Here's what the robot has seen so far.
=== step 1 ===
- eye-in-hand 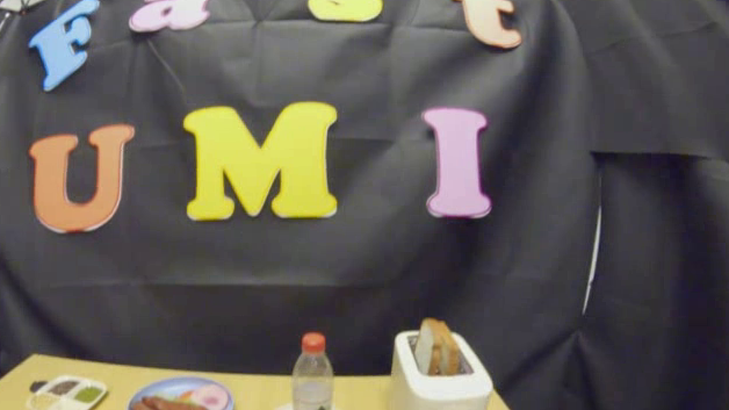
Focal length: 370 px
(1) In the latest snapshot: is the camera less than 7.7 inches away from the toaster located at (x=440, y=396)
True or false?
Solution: False
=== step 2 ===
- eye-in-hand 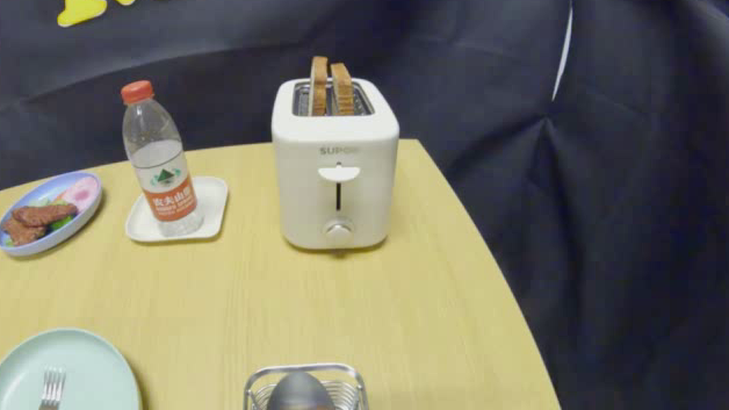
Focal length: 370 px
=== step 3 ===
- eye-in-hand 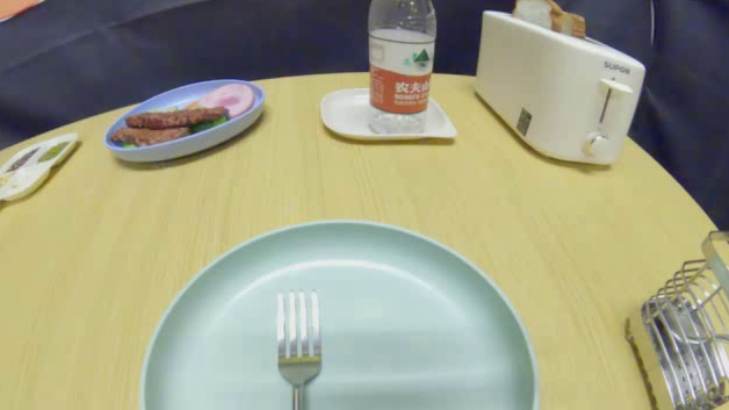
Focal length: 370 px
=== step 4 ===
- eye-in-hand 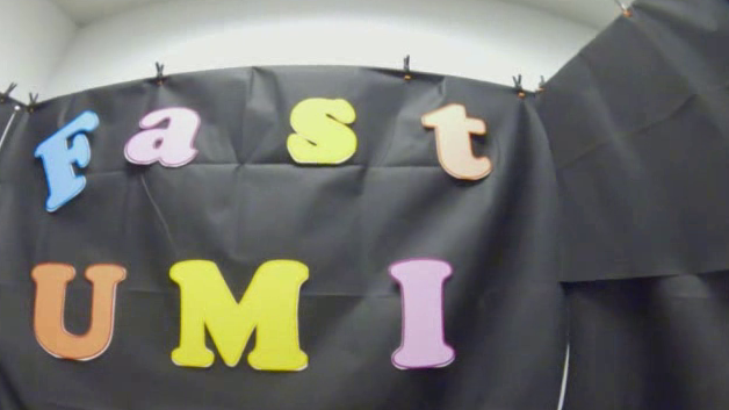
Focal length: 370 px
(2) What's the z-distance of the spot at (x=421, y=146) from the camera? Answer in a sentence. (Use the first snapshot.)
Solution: Along the camera's viewing axis, the spot at (x=421, y=146) is 34.5 inches out.
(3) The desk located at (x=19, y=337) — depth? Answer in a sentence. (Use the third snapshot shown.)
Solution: Looking through the camera, the desk located at (x=19, y=337) is about 7.1 inches away.
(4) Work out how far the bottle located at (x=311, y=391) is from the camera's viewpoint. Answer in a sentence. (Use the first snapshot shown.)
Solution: The estimated depth of the bottle located at (x=311, y=391) from the camera is 17.6 inches.
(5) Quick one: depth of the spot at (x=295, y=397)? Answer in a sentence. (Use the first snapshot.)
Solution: From where the picture was taken, the spot at (x=295, y=397) is about 17.8 inches away.
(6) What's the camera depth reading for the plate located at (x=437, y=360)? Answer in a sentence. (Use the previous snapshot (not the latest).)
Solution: In camera coordinates, the plate located at (x=437, y=360) has a depth of 7.4 inches.
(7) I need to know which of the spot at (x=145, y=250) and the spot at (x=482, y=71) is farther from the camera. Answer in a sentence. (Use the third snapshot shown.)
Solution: Seen from the camera, of the spot at (x=145, y=250) and the spot at (x=482, y=71) the further one is the spot at (x=482, y=71).
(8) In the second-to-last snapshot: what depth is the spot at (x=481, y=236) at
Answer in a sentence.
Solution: Seen from the camera, the spot at (x=481, y=236) lies at a depth of 11.2 inches.
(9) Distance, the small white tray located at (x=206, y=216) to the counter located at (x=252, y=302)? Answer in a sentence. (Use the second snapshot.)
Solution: The vector from the small white tray located at (x=206, y=216) to the counter located at (x=252, y=302) has a length of 7.0 inches.
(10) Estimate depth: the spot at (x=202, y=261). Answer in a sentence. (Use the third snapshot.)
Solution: The z-distance from the camera to the spot at (x=202, y=261) is 9.9 inches.
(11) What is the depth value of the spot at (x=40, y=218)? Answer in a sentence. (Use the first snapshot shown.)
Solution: Looking through the camera, the spot at (x=40, y=218) is about 28.5 inches away.
